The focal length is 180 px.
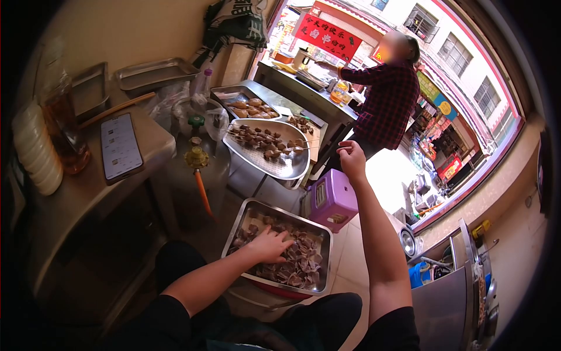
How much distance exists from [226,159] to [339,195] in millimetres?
742

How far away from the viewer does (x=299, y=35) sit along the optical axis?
1.79 meters

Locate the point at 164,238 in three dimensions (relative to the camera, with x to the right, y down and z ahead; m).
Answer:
(-0.484, 0.280, 0.616)

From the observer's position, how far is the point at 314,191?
120.0cm

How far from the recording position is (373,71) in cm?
80.3

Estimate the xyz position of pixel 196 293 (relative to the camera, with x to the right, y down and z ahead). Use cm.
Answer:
(-16.6, 24.5, 27.7)

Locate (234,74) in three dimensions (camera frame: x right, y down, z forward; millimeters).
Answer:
(-359, -801, 1286)

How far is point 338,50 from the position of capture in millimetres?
1640

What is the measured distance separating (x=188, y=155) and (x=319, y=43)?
6.635ft

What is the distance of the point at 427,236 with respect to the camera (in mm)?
1472

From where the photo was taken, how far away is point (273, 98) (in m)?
1.15

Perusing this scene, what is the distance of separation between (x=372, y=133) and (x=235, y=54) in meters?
1.10

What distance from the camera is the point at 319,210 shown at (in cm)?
110.6

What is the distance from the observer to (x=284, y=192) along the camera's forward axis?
133.7 cm

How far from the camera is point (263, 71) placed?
1.29m

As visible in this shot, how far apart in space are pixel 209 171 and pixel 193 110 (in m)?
0.23

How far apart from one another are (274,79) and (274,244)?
50.54 inches

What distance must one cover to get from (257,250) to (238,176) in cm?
98.4
